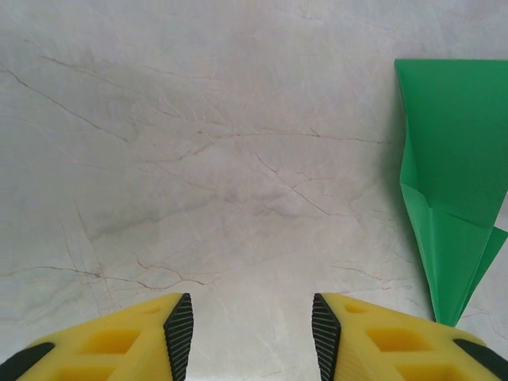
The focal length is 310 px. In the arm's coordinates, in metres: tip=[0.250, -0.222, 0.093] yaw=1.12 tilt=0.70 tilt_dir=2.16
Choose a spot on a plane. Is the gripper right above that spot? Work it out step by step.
Plane: at (452, 190)
Spot straight below the gripper: (192, 277)
Error right in the picture: about 0.168 m
Error up in the picture: about 0.050 m
Picture right, in the arm's axes = (cos(yaw), sin(yaw)) = (cos(1.12), sin(1.12)) = (0.436, 0.900)
Picture up, in the arm's axes = (-sin(yaw), cos(yaw)) = (-0.900, 0.436)
Move = error right * picture right + error up * picture up = 0.168 * (0.436, 0.900) + 0.050 * (-0.900, 0.436) = (0.028, 0.173) m
New position = tip + move = (0.250, -0.222) + (0.028, 0.173) = (0.278, -0.049) m
Distance to move = sqrt(0.028^2 + 0.173^2) = 0.175 m
Lined up (within 0.02 m)? 0.175 >= 0.02, so no
